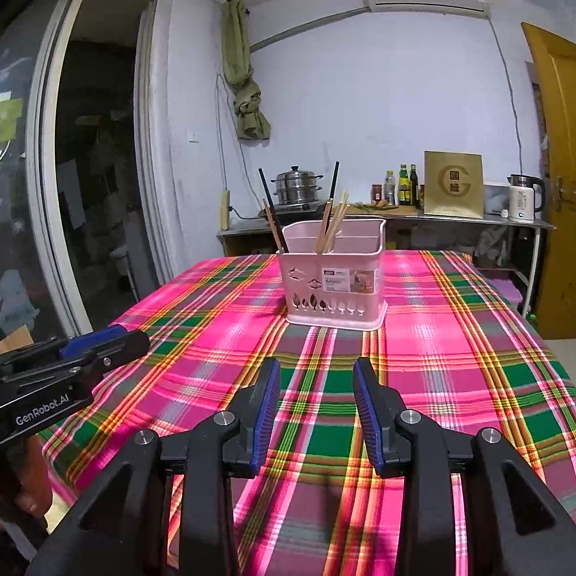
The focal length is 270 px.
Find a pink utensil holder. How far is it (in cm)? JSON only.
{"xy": [334, 289], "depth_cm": 36.8}
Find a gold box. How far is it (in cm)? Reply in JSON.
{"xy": [453, 174], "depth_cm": 103.7}
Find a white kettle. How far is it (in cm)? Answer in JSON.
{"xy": [521, 204], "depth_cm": 97.0}
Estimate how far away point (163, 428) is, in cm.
22.9
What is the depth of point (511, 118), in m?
1.090
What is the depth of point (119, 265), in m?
2.185
